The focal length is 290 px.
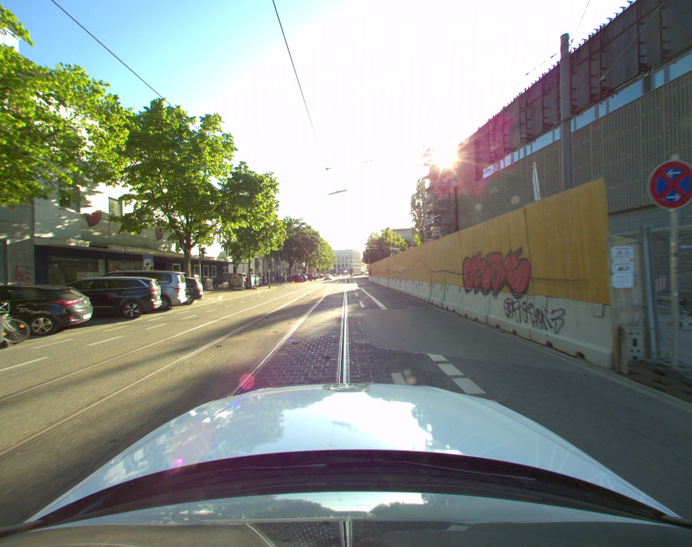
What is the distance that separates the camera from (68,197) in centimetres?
1031

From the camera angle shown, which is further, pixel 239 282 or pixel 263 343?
pixel 239 282

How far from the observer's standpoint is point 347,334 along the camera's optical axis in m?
7.16

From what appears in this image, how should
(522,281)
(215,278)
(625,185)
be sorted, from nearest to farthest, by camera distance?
(522,281), (625,185), (215,278)

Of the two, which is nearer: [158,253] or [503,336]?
[503,336]

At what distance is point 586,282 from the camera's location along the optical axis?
515cm

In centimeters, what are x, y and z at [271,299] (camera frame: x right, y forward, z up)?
(-471, 1846, -163)

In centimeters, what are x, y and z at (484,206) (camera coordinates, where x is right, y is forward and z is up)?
(1729, 3665, 824)

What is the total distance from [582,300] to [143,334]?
34.4 feet

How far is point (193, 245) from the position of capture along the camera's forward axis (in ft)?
62.9

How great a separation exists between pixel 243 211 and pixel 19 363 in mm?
11826

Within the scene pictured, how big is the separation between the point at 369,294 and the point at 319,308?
770 cm

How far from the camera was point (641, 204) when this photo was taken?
19943 millimetres

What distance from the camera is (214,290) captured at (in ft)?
97.4

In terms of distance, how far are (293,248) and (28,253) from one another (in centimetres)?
3647

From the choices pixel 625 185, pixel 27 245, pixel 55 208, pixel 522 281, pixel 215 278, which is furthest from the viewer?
pixel 215 278

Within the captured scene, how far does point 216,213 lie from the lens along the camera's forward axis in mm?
15963

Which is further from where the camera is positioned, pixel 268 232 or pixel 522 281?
pixel 268 232

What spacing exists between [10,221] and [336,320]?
15825 mm

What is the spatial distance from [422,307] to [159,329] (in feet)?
32.1

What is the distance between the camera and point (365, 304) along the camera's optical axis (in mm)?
14068

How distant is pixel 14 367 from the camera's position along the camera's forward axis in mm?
5417

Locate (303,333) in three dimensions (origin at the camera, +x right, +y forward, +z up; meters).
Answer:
(-1.10, 7.43, -1.52)
